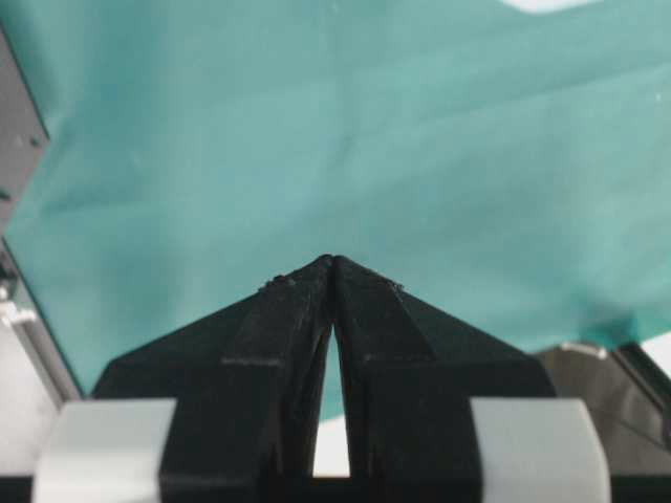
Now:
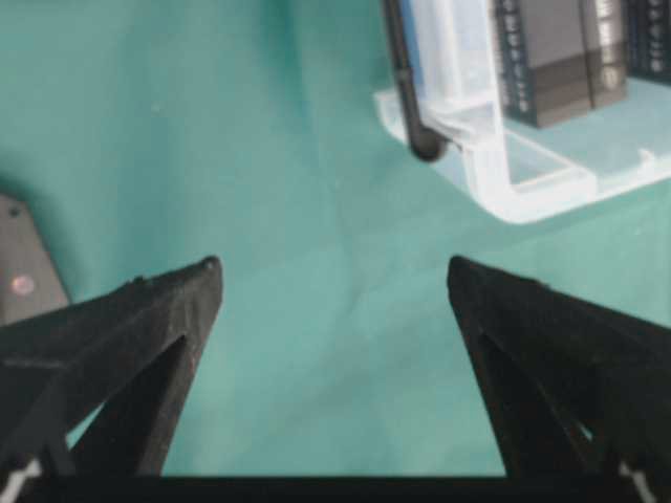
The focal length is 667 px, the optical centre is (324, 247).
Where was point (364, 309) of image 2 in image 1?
[357, 158]
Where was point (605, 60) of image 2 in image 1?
out of view
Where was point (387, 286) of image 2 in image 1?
[383, 134]
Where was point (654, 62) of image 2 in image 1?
out of view
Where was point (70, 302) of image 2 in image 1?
[40, 119]
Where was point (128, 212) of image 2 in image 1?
[103, 21]
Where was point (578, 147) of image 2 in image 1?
out of view
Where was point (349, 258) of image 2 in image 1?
[344, 98]
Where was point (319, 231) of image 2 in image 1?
[313, 63]
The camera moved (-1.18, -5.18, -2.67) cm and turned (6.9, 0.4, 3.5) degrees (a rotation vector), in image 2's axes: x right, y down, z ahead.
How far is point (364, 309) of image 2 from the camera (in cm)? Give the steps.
In image 1: (357, 158)
Lens distortion: small
Without the rotation = (357, 158) rotated by (-6.9, -0.4, -3.5) degrees = (349, 237)
Parallax in y = 237 - 309 = -72 px
Pixels from centre = 237 - 247 = -10 px
Depth = (focal length * move down - pixels from centre * move ahead) / parallax = (667 * (-5.18) - (-10) * (-2.67)) / (-72) = (-3455.06 - 26.7) / (-72) = -3481.76 / (-72) = 48.4 cm
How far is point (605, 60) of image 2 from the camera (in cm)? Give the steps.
In image 1: out of view, so can't triangulate
Estimated depth ≈ 33.2 cm
